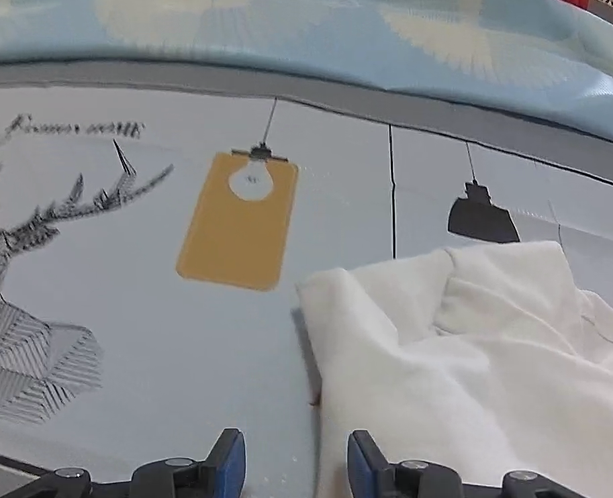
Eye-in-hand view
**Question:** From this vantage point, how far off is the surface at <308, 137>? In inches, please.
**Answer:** Approx. 14.6 inches.

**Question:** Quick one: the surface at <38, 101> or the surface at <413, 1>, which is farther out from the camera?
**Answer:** The surface at <413, 1>.

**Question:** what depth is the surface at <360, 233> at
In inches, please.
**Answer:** Approx. 12.3 inches.

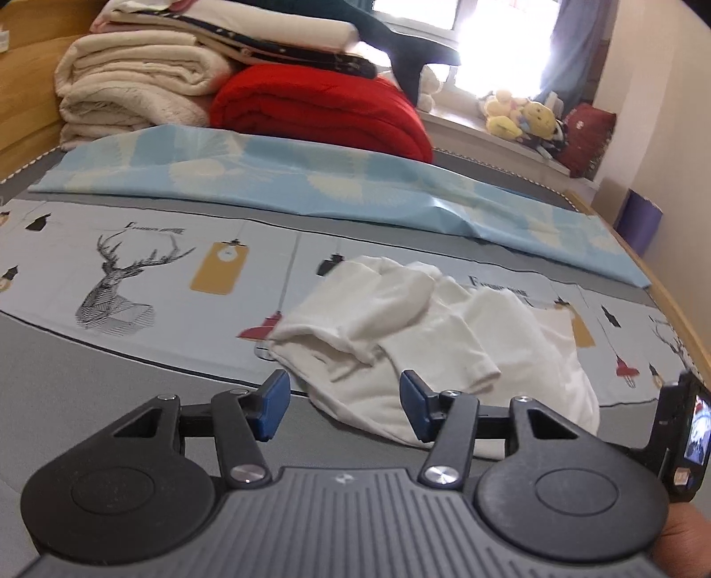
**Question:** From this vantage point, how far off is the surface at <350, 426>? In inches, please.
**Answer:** Approx. 12.0 inches.

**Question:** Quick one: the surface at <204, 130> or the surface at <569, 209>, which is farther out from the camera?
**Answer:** The surface at <569, 209>.

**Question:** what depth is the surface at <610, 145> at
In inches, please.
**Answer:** Approx. 40.3 inches.

